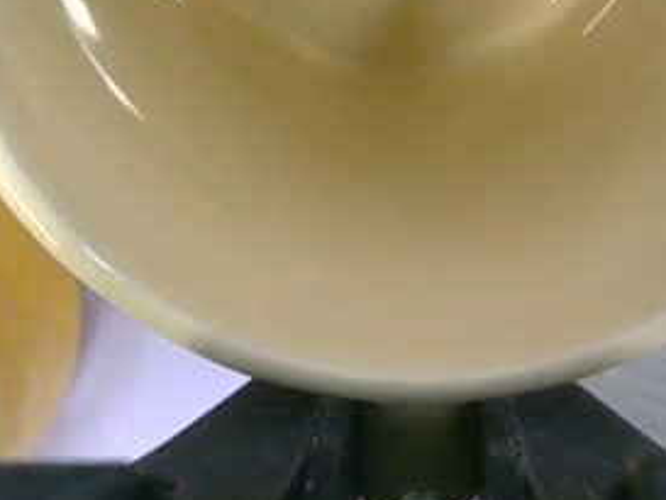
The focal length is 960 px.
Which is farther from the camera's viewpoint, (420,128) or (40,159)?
(420,128)

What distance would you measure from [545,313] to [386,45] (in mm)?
65

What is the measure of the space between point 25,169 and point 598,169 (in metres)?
0.060

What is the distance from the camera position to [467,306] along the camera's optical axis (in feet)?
0.319

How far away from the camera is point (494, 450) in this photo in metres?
0.085

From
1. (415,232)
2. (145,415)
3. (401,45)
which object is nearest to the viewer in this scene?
(415,232)

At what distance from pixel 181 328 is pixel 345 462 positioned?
2.0 cm

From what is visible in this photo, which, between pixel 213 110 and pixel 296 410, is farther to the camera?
pixel 213 110

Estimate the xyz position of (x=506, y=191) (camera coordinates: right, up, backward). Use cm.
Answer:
(2.1, 0.7, -11.2)

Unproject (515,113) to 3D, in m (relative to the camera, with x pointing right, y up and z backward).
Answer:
(0.025, 0.018, -0.126)

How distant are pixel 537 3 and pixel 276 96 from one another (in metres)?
0.043

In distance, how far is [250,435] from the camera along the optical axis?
91 mm

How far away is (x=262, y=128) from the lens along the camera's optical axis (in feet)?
0.405

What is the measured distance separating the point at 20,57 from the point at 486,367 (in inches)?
2.08

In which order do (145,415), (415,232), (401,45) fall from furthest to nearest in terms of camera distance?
(145,415) → (401,45) → (415,232)

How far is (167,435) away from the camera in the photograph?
252 mm

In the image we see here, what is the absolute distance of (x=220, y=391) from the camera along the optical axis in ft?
0.817

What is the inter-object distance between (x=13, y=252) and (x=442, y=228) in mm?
119

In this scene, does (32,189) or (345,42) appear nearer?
(32,189)

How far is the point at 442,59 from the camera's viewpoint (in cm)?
14.4

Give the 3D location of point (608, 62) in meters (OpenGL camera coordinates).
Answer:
(0.036, 0.024, -0.120)

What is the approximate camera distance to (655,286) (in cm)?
8.8

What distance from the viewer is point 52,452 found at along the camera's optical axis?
25.2 cm
